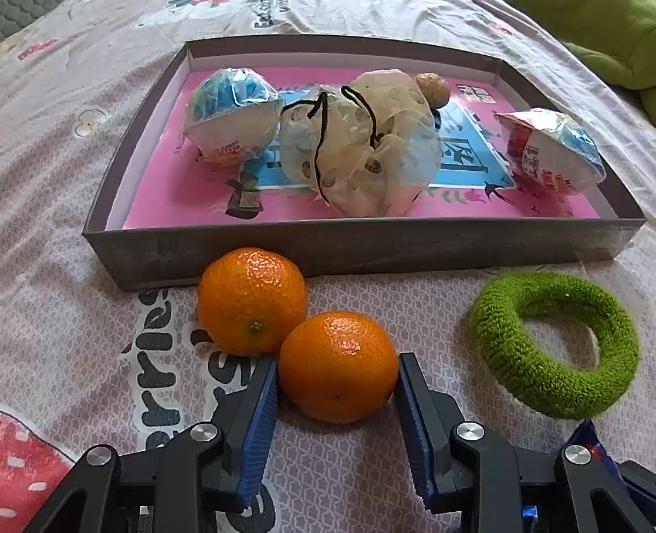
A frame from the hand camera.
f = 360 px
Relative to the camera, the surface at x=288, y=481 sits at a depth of 10 cm.
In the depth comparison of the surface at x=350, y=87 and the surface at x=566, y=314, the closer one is the surface at x=566, y=314.
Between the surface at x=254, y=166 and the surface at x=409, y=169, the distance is 8 cm.
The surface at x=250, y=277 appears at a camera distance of 12 cm.
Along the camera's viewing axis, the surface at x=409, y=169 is 16 cm out.
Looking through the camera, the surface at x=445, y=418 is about 8 cm away.
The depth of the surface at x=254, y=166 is 19 cm.
